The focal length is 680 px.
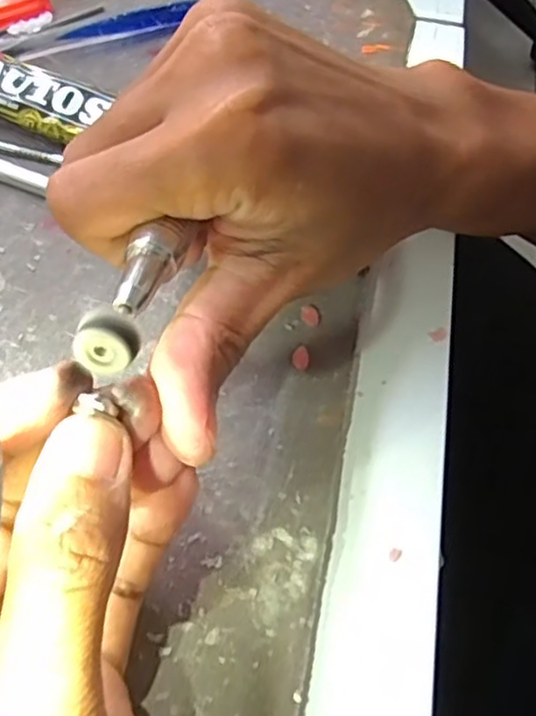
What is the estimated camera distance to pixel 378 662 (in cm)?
19.2

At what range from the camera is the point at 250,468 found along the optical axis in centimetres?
20.6

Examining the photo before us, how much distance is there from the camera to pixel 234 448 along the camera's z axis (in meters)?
0.21

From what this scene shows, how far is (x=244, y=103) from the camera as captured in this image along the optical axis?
0.14m

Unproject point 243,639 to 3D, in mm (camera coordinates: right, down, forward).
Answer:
(-7, 69, 190)

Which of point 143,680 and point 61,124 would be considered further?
point 61,124

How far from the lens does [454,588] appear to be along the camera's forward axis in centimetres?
47.1

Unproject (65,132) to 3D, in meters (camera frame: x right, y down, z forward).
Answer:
(-0.075, -0.083, 0.235)

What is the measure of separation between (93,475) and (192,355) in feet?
0.10

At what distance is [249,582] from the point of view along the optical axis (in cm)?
19.5

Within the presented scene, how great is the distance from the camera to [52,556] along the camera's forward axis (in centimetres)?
12.5

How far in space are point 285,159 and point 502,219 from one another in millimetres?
111

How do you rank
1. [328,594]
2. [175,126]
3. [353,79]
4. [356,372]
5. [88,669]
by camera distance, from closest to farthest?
[88,669]
[175,126]
[353,79]
[328,594]
[356,372]

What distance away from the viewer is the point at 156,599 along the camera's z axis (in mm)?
191

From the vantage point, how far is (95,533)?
0.13 m

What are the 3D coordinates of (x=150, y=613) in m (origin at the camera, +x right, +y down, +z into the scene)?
(-0.031, 0.064, 0.190)

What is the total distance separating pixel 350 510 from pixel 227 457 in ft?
0.12

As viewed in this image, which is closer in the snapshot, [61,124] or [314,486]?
[314,486]

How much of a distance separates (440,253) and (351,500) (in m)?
0.09

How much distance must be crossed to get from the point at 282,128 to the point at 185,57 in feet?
0.10

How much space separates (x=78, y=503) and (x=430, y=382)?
128 millimetres

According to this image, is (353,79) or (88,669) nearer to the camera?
(88,669)

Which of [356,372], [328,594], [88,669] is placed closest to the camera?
[88,669]
